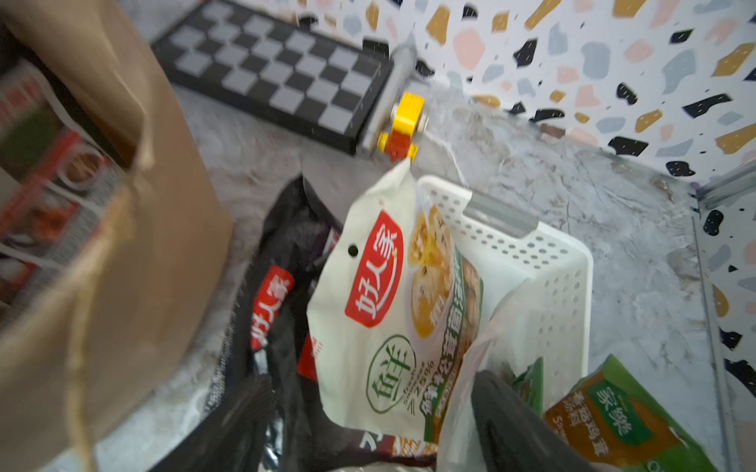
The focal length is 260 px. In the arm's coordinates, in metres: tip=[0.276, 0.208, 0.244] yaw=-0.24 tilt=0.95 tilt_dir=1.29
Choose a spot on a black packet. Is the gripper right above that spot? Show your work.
Black packet: pixel (269, 311)
Where the gripper would land: (365, 384)
Gap right in the image ≈ -0.059 m
Gap up in the image ≈ 0.036 m
Image right, in the arm's axes = (cos(yaw), sin(yaw)) = (cos(-0.24), sin(-0.24)) = (0.971, -0.238)
Image up, in the arm's axes = (-sin(yaw), cos(yaw)) = (0.238, 0.971)
Move = gap right · image right + gap up · image up = -0.059 · (0.971, -0.238) + 0.036 · (0.238, 0.971) = (-0.049, 0.049) m
Target = tip + move = (0.276, 0.208) + (-0.049, 0.049) = (0.227, 0.257) m
Length of the move = √((-0.049)² + 0.049²) = 0.069 m
Lined up (within 0.02 m)? 0.069 ≥ 0.02, so no
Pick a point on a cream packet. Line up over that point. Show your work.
Cream packet: pixel (380, 294)
Where the gripper would land: (365, 384)
Gap right in the image ≈ 0.009 m
Gap up in the image ≈ 0.052 m
Image right, in the arm's axes = (cos(yaw), sin(yaw)) = (cos(-0.24), sin(-0.24)) = (0.971, -0.238)
Image up, in the arm's axes = (-sin(yaw), cos(yaw)) = (0.238, 0.971)
Move = gap right · image right + gap up · image up = 0.009 · (0.971, -0.238) + 0.052 · (0.238, 0.971) = (0.021, 0.048) m
Target = tip + move = (0.276, 0.208) + (0.021, 0.048) = (0.297, 0.256) m
Length of the move = √(0.021² + 0.048²) = 0.052 m
Already lined up (within 0.02 m)? 0.052 ≥ 0.02, so no
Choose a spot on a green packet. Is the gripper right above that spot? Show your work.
Green packet: pixel (613, 425)
Where the gripper would land: (365, 384)
Gap right in the image ≈ 0.182 m
Gap up in the image ≈ -0.023 m
Image right, in the arm's axes = (cos(yaw), sin(yaw)) = (cos(-0.24), sin(-0.24)) = (0.971, -0.238)
Image up, in the arm's axes = (-sin(yaw), cos(yaw)) = (0.238, 0.971)
Move = gap right · image right + gap up · image up = 0.182 · (0.971, -0.238) + (-0.023) · (0.238, 0.971) = (0.171, -0.066) m
Target = tip + move = (0.276, 0.208) + (0.171, -0.066) = (0.447, 0.142) m
Length of the move = √(0.171² + (-0.066)²) = 0.183 m
Lined up (within 0.02 m)? 0.183 ≥ 0.02, so no
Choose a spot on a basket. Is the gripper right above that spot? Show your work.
Basket: pixel (552, 261)
Where the gripper would land: (365, 384)
Gap right in the image ≈ 0.229 m
Gap up in the image ≈ 0.125 m
Image right, in the arm's axes = (cos(yaw), sin(yaw)) = (cos(-0.24), sin(-0.24)) = (0.971, -0.238)
Image up, in the arm's axes = (-sin(yaw), cos(yaw)) = (0.238, 0.971)
Move = gap right · image right + gap up · image up = 0.229 · (0.971, -0.238) + 0.125 · (0.238, 0.971) = (0.252, 0.067) m
Target = tip + move = (0.276, 0.208) + (0.252, 0.067) = (0.528, 0.275) m
Length of the move = √(0.252² + 0.067²) = 0.261 m
Lined up (within 0.02 m)? 0.261 ≥ 0.02, so no
